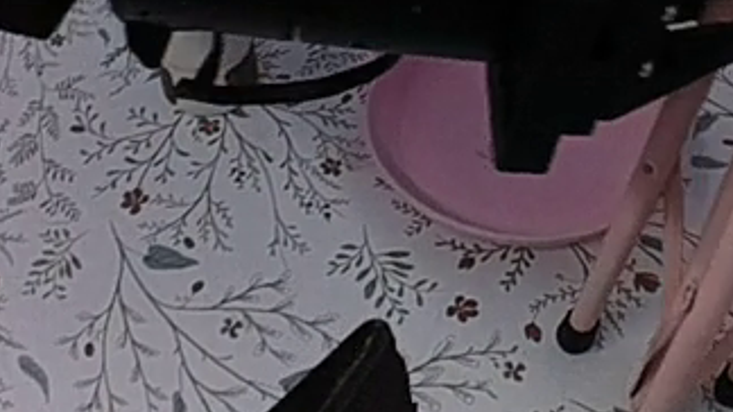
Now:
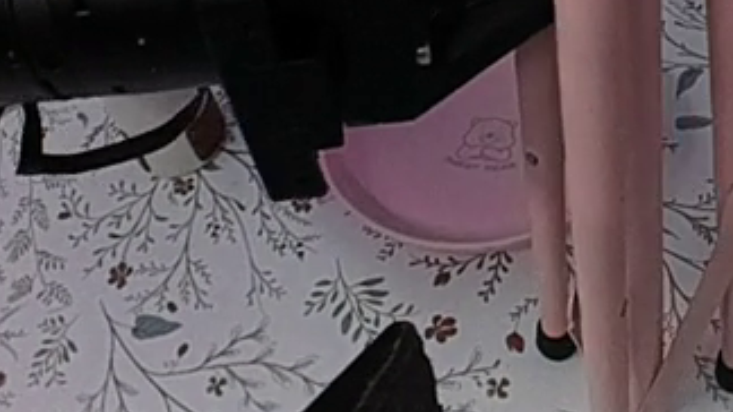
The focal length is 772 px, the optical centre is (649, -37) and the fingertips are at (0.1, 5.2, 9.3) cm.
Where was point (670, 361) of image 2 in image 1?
[699, 368]
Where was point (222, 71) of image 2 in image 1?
[514, 55]
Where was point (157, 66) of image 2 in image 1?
[412, 35]
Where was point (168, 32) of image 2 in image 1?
[440, 6]
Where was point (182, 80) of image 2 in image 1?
[425, 49]
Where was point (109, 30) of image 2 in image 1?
out of view
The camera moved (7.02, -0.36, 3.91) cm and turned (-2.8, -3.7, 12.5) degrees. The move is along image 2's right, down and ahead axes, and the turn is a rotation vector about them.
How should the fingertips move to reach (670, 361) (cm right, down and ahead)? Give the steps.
Match in image 1: (699, 368)
Lens distortion: too large to triangulate
Depth: about 27.1 cm
Right of the camera: about 0.8 cm
Down from the camera: about 15.3 cm
Offset = (right, down, depth) - fingertips = (0.8, 15.3, 27.1) - (0.1, 5.2, 9.3) = (0.7, 10.1, 17.8) cm
Between the fingers? no
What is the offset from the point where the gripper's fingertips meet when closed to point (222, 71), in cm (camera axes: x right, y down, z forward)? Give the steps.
Match in image 1: (514, 55)
Lens distortion: too large to triangulate
Depth: about 13.0 cm
Right of the camera: about -8.1 cm
Down from the camera: about 2.0 cm
Offset = (right, down, depth) - fingertips = (-8.1, 2.0, 13.0) - (0.1, 5.2, 9.3) = (-8.2, -3.2, 3.7) cm
Between the fingers? no
